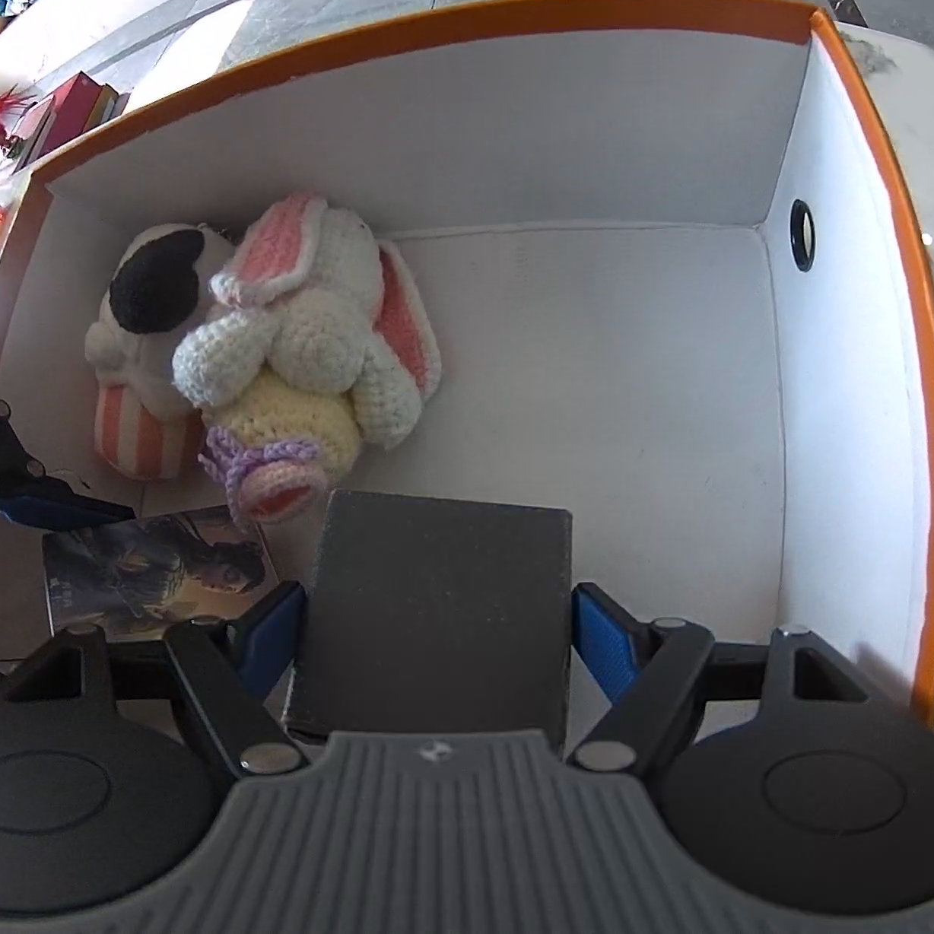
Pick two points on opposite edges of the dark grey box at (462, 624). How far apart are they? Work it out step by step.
Physical size ≈ 6.2 cm
Opposite edges: (305, 613), (570, 632)
Size in pixels = √((570 - 305)² + (632 - 613)²) = 266 px
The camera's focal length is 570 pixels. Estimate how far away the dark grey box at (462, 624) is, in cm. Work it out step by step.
Depth = focal length × physical size / size in pixels = 570 × 6.2 / 266 = 13.3 cm
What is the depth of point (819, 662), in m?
0.07
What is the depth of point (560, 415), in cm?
19.7
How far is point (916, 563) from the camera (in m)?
0.07
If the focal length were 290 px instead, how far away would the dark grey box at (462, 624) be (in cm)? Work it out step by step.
Depth = focal length × physical size / size in pixels = 290 × 6.2 / 266 = 6.8 cm
